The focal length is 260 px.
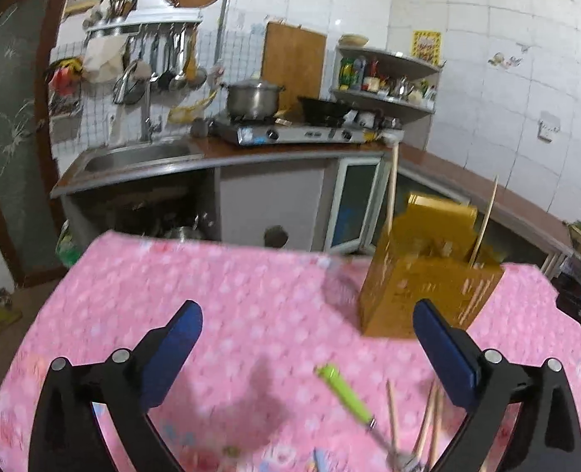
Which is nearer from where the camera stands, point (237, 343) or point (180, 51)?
point (237, 343)

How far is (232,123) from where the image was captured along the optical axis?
102.0 cm

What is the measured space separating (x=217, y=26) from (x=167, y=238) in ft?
3.733

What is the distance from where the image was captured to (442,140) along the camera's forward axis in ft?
4.856

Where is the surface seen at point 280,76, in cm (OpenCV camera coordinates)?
(-7.5, -94.9, 132.9)

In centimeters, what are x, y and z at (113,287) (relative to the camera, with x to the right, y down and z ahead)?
(-25.9, 7.6, 30.6)

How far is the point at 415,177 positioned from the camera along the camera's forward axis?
116.6 centimetres

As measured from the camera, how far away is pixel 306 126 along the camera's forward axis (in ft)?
3.578

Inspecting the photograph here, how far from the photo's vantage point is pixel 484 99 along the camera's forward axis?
43.85 inches

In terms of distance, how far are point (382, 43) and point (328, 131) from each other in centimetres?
127.1

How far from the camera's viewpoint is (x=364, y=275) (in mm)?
395

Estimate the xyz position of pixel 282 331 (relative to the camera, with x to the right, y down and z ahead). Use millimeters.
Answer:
(-11, 115, 296)

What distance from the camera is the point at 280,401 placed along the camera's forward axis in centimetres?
21.8

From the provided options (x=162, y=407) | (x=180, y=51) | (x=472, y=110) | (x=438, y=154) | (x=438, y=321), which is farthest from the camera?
(x=438, y=154)

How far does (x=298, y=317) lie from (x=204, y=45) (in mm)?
1378

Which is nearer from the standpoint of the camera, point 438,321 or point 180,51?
point 438,321

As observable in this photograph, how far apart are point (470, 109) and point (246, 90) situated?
1.400 m

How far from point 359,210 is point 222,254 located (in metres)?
1.186

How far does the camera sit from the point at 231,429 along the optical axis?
7.30 inches

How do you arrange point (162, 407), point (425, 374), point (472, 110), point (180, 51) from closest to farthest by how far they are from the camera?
point (162, 407) → point (425, 374) → point (180, 51) → point (472, 110)

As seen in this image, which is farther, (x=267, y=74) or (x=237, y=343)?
(x=267, y=74)

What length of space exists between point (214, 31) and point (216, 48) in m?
0.103

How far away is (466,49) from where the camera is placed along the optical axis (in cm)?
106.5
